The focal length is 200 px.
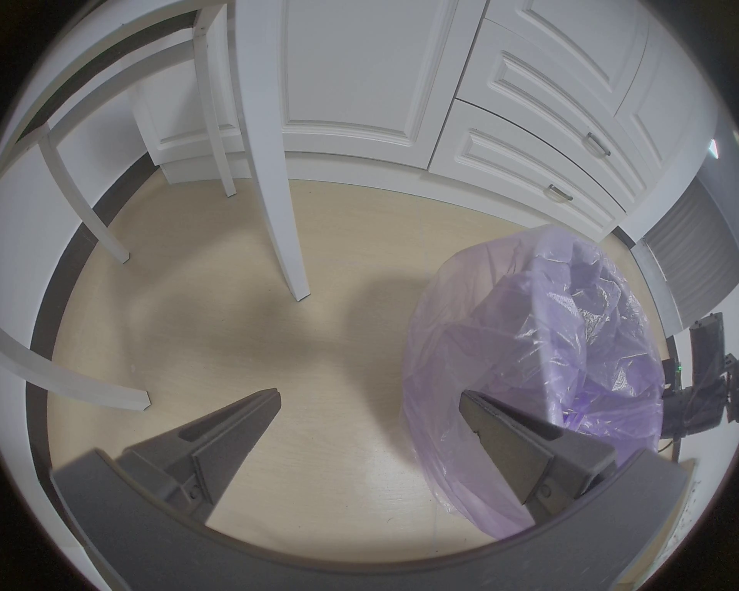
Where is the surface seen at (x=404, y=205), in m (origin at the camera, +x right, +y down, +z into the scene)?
(0.089, -0.233, 0.473)

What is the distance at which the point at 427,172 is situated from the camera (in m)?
0.435

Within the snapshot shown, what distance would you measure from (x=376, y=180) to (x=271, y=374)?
1.608ft

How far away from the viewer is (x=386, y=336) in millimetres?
305

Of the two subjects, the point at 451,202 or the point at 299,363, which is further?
the point at 451,202

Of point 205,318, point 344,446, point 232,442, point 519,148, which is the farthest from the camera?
point 519,148

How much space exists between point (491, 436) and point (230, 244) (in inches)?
18.05

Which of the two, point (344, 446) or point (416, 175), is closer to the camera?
point (344, 446)

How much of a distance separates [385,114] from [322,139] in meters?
0.147

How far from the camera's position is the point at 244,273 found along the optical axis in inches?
12.47

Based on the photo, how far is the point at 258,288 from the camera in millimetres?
308

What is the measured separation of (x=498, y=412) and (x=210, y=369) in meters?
0.340

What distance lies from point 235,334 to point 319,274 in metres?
0.168

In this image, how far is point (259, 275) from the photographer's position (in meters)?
0.319

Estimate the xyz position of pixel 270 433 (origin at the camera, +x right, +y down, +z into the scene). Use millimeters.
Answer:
(-131, 181, 216)

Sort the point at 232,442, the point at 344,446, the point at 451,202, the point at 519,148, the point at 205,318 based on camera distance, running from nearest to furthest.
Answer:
1. the point at 232,442
2. the point at 344,446
3. the point at 205,318
4. the point at 519,148
5. the point at 451,202

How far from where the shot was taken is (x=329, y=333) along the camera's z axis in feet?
0.965

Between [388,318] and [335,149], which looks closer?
[388,318]

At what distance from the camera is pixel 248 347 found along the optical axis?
263mm

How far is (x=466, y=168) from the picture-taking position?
40.4 cm

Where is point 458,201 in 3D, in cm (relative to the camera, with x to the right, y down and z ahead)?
(25.1, -27.1, 50.2)

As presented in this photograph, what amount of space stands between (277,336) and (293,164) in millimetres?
423

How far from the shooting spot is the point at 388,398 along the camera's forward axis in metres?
0.261
